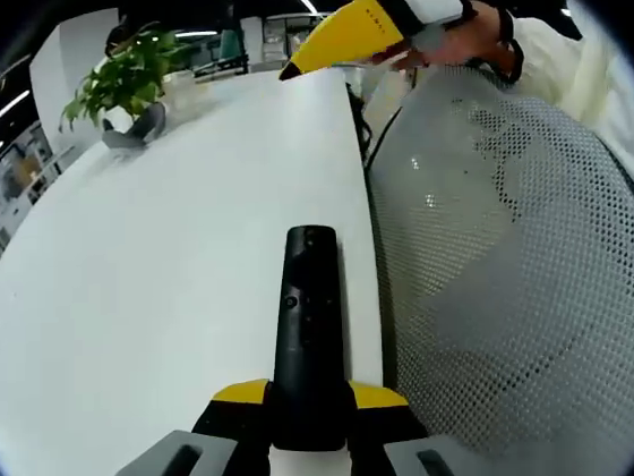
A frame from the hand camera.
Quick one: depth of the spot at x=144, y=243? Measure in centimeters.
Maybe 20 cm.

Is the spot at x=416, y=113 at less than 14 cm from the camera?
No

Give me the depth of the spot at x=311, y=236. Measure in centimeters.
That's 15 cm.

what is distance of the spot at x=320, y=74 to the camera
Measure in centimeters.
Its depth is about 85 cm.

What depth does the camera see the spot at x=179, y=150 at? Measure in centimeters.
That's 35 cm.

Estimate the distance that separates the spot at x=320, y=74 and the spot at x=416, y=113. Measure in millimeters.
The distance is about 867 mm.

